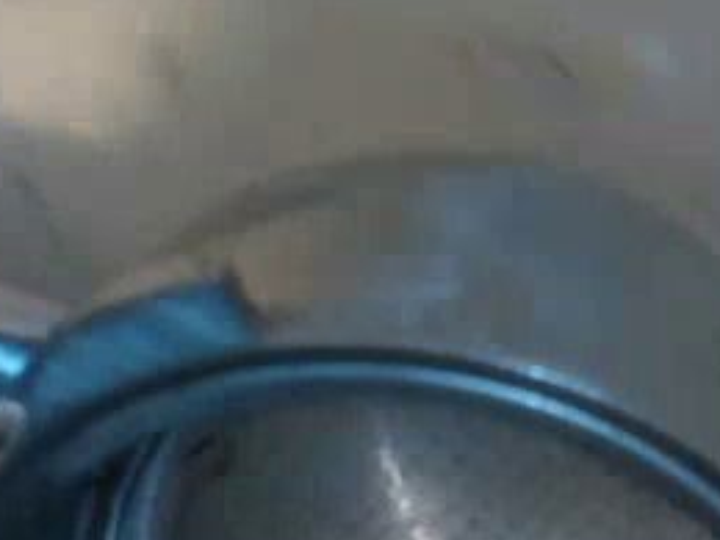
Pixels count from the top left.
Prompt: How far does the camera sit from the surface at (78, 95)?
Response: Somewhere near 13 centimetres.

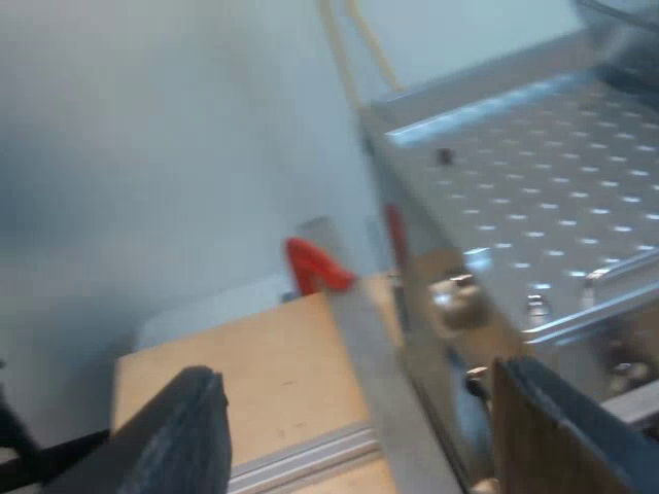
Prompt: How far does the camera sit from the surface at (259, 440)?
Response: Somewhere near 65 centimetres.

